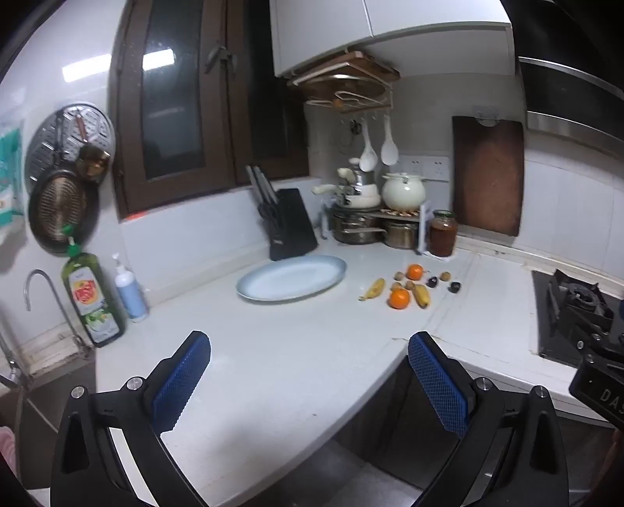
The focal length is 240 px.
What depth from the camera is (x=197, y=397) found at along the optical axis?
0.308 metres

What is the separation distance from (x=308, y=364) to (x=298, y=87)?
0.776 metres

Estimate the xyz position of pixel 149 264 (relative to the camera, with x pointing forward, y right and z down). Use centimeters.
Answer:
(56.5, -44.9, -0.2)

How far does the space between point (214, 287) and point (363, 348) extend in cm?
46.5

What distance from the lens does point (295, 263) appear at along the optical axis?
73.8 cm

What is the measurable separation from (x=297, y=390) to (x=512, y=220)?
817 millimetres

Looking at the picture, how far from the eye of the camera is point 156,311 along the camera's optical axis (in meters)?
0.551

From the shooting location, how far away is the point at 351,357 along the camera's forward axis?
380 mm

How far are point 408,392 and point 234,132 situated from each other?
0.923 meters

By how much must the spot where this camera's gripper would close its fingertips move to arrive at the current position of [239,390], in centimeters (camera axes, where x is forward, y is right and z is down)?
(19.5, -10.8, 16.1)

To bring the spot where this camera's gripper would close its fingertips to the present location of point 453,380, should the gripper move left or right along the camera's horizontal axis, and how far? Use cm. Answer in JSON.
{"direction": "right", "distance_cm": 5.2}

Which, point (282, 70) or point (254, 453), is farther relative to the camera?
point (282, 70)

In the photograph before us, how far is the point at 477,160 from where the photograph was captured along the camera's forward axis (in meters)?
0.605

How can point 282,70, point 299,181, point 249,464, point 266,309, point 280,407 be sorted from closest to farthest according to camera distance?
point 249,464, point 280,407, point 266,309, point 282,70, point 299,181

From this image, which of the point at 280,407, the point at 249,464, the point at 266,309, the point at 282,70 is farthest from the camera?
the point at 282,70

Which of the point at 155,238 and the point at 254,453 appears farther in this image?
the point at 155,238

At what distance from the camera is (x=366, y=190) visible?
0.827m

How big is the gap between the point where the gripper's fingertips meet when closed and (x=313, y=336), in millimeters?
326

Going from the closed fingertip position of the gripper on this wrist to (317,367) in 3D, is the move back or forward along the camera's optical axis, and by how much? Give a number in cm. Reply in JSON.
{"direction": "forward", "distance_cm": 23.7}

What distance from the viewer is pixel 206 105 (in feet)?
1.872

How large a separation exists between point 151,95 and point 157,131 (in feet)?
0.419

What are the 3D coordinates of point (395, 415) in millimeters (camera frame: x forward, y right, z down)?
(521, 231, 404)

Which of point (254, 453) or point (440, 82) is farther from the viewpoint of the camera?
point (440, 82)

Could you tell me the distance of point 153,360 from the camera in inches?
14.95

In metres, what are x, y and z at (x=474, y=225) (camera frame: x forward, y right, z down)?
(0.695, 0.582, -0.140)

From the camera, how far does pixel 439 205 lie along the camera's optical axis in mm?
797

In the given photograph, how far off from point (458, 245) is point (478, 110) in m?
0.517
